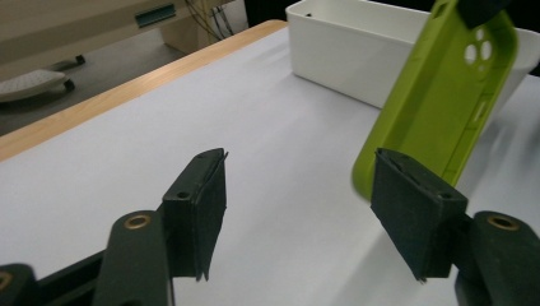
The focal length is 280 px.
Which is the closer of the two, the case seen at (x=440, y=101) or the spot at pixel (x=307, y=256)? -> The case seen at (x=440, y=101).
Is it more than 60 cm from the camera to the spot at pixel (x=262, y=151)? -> No.
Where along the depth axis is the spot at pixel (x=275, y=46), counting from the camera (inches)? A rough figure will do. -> ~20 in.
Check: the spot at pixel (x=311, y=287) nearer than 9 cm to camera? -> No.
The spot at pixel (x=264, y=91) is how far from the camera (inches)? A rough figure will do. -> ~16 in.
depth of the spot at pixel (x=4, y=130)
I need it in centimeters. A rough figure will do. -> ~137 cm.
